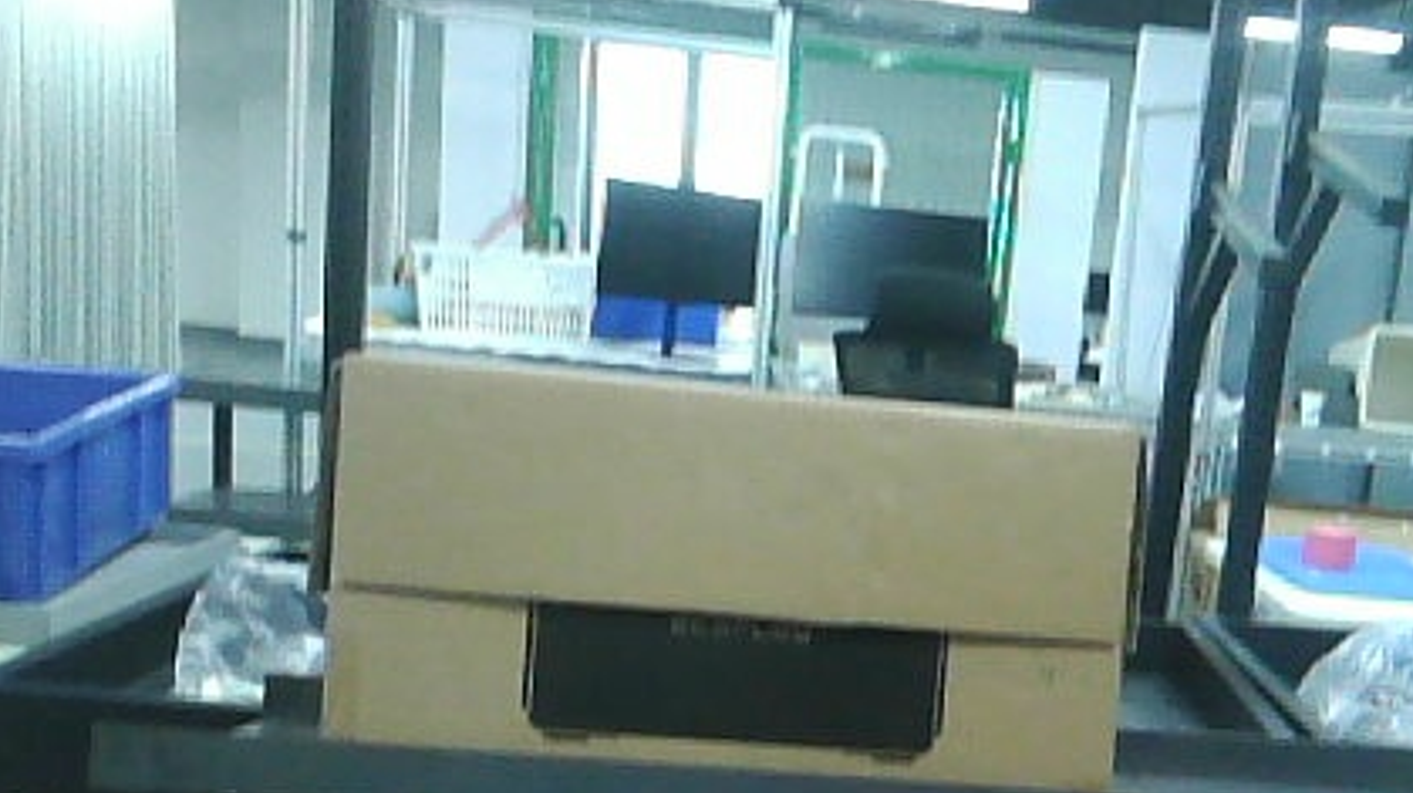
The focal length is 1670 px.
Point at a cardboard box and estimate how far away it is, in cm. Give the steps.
Pixel: (585, 561)
Opposite edges: (330, 545), (1131, 599)
Size in the image = sqrt((1131 - 330)^2 + (599 - 545)^2) = 803 px
True size: about 44.7 cm
Distance from the camera = focal length * true size / size in the image = 1670 * 44.7 / 803 = 93.0 cm
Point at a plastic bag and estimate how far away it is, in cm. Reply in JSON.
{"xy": [1394, 686], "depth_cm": 142.7}
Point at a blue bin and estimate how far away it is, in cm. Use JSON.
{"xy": [25, 470], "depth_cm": 136.1}
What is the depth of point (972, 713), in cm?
97.4
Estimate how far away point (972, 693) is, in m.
0.973
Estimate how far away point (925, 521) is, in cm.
95.1
